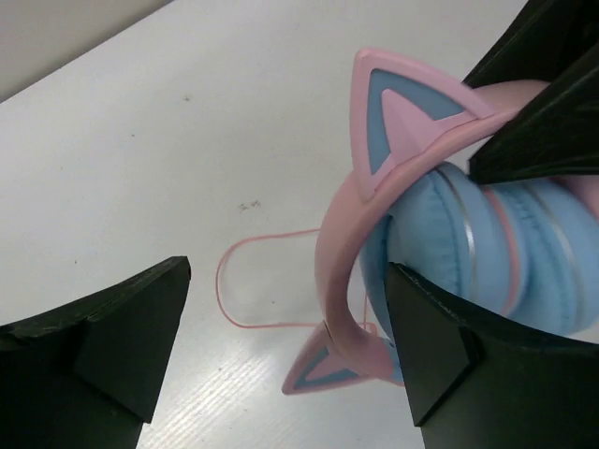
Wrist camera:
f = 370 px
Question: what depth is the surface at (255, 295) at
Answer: 15.8 inches.

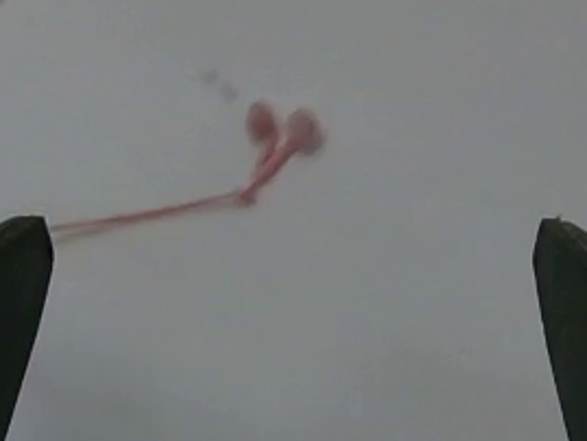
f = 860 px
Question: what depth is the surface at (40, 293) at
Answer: 6.0 inches.

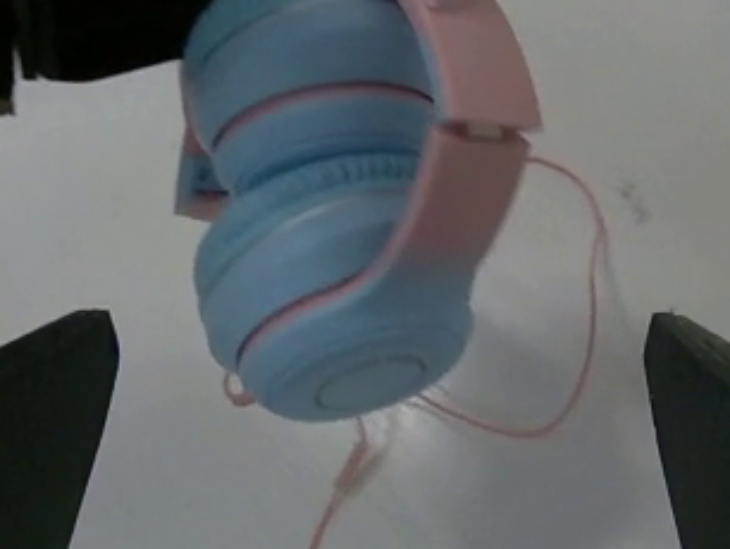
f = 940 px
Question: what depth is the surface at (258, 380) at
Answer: 9.8 inches.

